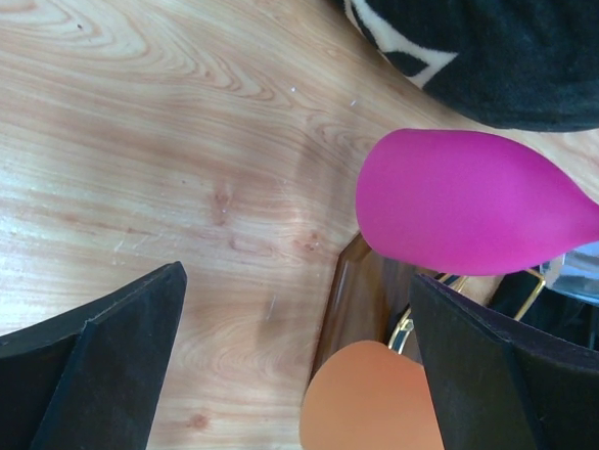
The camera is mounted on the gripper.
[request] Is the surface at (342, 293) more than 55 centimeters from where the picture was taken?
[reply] no
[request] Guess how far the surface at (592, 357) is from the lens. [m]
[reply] I'd estimate 0.073 meters.
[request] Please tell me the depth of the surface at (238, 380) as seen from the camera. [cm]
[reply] I'd say 32.4 centimeters.
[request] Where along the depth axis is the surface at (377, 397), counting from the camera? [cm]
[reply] 21.1 centimeters.
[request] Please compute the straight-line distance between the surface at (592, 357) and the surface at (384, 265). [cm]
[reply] roughly 31.1 centimeters
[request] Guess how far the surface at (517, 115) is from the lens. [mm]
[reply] Roughly 319 millimeters from the viewpoint.
